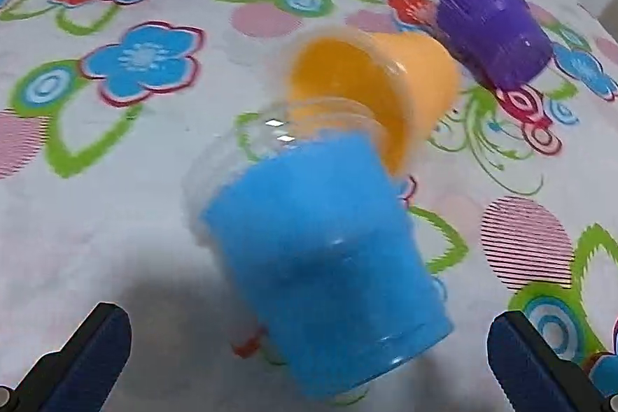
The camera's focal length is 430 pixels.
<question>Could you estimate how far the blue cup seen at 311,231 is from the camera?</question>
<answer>Roughly 116 millimetres from the viewpoint.</answer>
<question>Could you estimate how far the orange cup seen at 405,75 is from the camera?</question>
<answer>Roughly 159 millimetres from the viewpoint.</answer>
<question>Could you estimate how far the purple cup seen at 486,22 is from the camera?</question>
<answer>Roughly 254 millimetres from the viewpoint.</answer>
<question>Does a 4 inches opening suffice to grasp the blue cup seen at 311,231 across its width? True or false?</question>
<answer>true</answer>
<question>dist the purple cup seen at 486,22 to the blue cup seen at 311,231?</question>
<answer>Around 217 millimetres, point to point.</answer>
